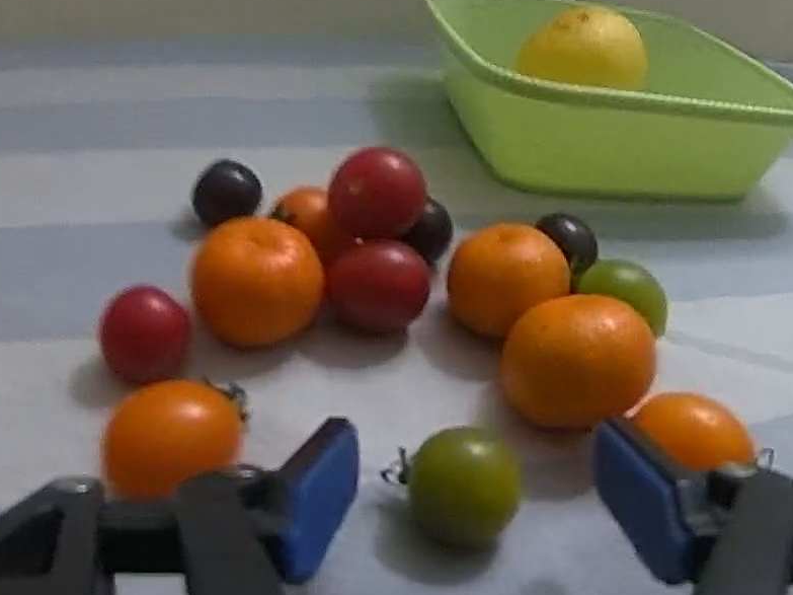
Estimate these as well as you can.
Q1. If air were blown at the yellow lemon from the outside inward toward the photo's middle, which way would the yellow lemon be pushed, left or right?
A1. left

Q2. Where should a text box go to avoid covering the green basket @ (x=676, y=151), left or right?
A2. left

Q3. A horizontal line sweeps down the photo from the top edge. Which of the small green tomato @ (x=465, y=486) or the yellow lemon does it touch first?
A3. the yellow lemon

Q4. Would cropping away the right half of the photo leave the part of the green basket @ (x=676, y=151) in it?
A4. no

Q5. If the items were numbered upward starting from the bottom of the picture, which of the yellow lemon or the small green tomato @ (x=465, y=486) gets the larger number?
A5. the yellow lemon

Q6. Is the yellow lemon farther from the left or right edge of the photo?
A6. left

